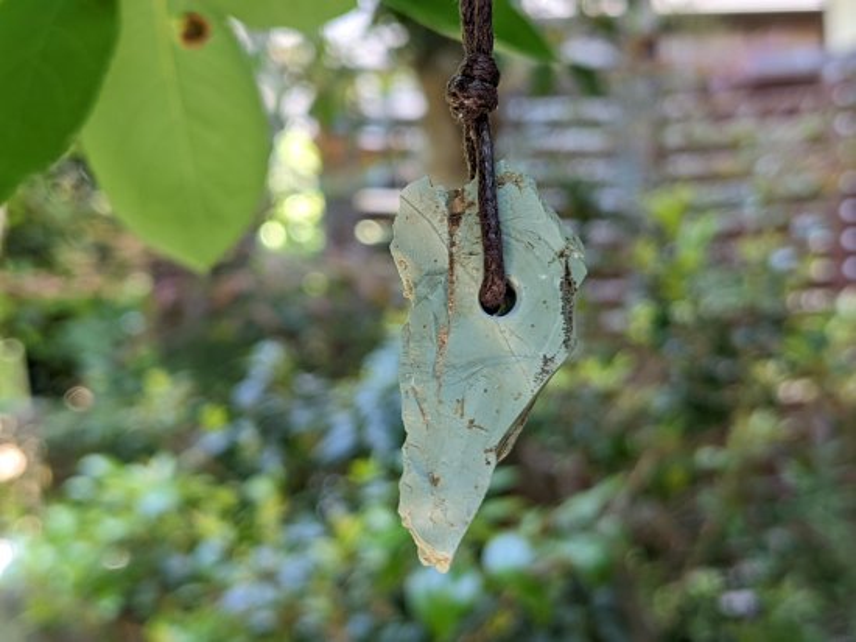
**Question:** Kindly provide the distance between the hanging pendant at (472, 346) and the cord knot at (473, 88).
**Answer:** 3 cm

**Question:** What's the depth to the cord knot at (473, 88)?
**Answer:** 16 cm

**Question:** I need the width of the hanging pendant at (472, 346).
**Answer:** 2 cm

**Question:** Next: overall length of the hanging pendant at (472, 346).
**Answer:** 5 cm

